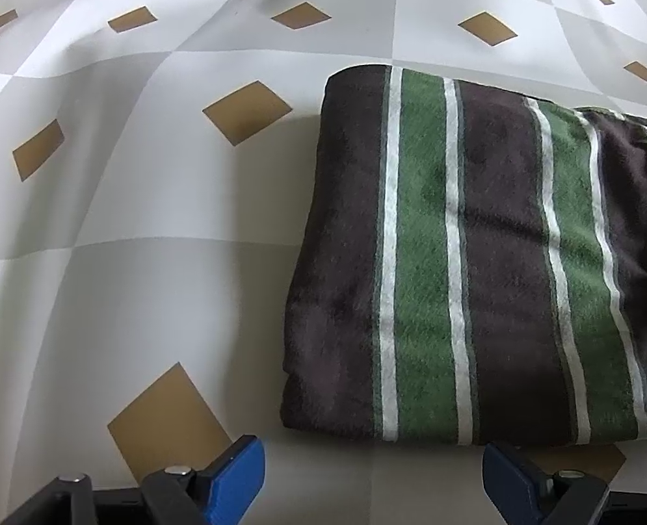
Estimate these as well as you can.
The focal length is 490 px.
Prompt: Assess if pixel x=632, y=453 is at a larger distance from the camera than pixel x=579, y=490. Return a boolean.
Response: true

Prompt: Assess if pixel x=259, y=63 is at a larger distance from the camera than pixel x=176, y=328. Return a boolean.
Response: true

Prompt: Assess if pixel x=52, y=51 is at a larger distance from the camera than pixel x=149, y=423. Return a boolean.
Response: true

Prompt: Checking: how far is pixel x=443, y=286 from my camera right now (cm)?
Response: about 19.7 centimetres

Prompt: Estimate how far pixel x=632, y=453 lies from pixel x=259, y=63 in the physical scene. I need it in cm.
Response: about 32.2 centimetres

